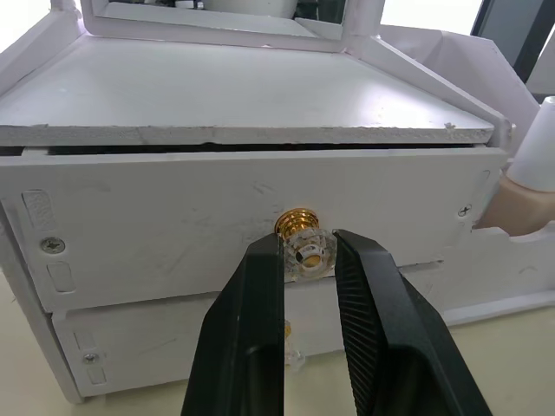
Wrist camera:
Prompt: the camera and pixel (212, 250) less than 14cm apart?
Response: Yes

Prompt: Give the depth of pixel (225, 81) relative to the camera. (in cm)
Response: 13cm

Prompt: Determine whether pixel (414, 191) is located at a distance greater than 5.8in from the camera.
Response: No

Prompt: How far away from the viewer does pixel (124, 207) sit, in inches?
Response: 3in

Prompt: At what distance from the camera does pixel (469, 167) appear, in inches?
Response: 4in

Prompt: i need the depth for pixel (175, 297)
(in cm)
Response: 11cm

